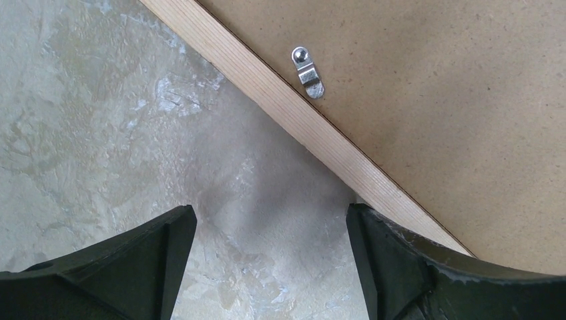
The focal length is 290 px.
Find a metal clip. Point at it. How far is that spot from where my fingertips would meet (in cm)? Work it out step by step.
Where the fingertips would meet: at (272, 211), depth ≈ 14.8 cm
Metal clip: at (309, 78), depth ≈ 12.5 cm
Ahead = object depth − fingertip depth = 12.5 − 14.8 = -2.3 cm
Right of the fingertips ≈ 1.7 cm
Down from the fingertips ≈ -6.2 cm
Distance = √(ahead² + right² + down²) = √((-2.3)² + 1.7² + (-6.2)²) = 6.8 cm
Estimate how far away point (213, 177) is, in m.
0.15
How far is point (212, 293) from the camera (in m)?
0.18
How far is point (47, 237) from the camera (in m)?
0.17
